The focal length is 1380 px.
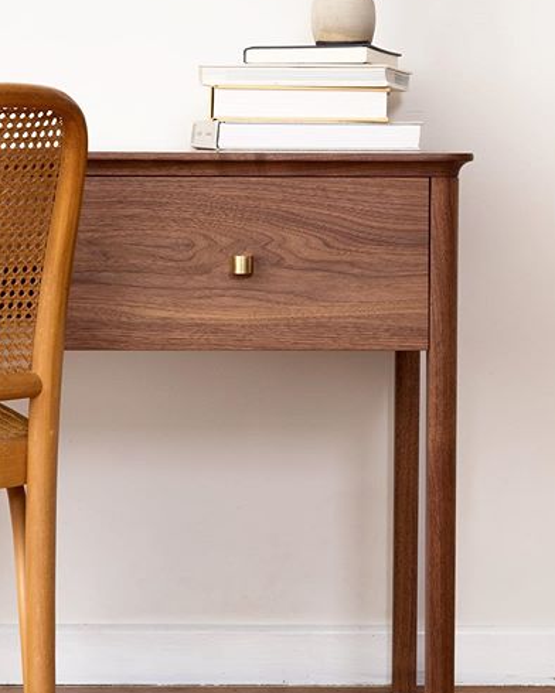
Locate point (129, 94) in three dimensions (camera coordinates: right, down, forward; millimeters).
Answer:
(-229, -391, 2126)

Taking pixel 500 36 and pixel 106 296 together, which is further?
pixel 500 36

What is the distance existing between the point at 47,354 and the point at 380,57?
0.61m

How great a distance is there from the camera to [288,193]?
1599mm

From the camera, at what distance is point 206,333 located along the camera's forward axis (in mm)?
1600

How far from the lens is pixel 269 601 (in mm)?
2185

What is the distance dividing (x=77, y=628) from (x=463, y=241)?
0.86 meters

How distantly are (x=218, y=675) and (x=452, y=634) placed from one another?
0.64 m

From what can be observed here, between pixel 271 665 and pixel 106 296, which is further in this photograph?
pixel 271 665

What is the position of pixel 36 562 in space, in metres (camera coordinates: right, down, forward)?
(-0.26, 0.23, 1.50)

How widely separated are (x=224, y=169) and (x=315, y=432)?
0.68 metres

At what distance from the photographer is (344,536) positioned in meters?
2.18

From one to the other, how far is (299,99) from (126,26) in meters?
0.52

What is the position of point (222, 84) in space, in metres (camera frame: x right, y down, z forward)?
(-0.07, -0.33, 1.72)

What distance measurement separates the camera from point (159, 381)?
7.10 ft

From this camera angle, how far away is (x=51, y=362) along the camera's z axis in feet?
4.91

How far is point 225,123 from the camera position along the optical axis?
1708mm

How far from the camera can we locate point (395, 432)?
208 centimetres

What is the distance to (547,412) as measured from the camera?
2.17m

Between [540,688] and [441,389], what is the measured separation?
0.77 m
